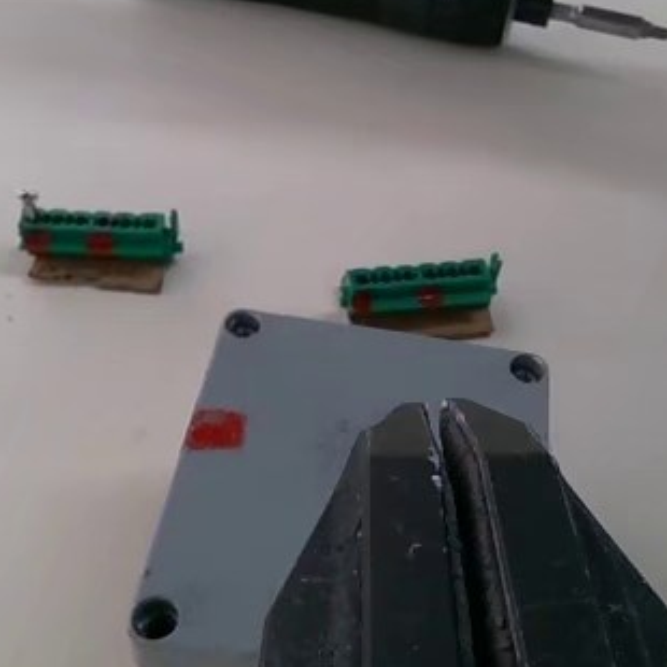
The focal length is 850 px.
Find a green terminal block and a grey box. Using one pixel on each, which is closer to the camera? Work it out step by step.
Green terminal block: at (461, 282), depth ≈ 22.8 cm
Grey box: at (293, 390), depth ≈ 16.1 cm
Compare the depths: 16.1 < 22.8
Closer to the camera: grey box
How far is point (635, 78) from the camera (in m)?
0.322
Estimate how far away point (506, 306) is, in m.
0.243
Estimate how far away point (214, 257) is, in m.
0.249
